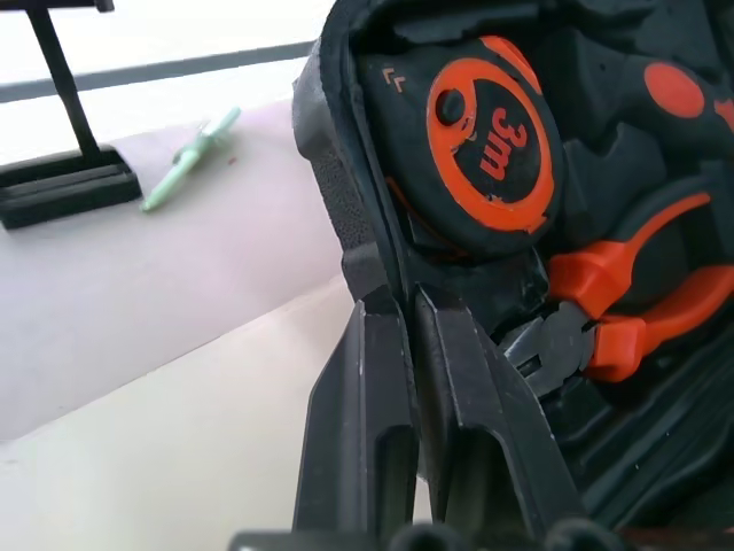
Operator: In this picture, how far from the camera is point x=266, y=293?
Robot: Roughly 24.4 cm from the viewpoint.
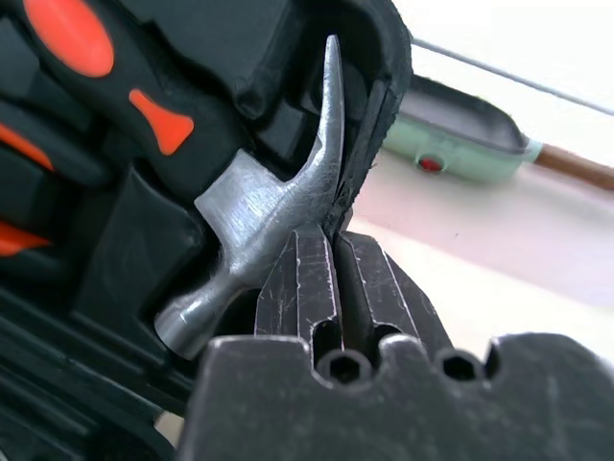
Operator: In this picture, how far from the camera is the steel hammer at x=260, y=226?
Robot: Roughly 9.3 cm from the viewpoint.
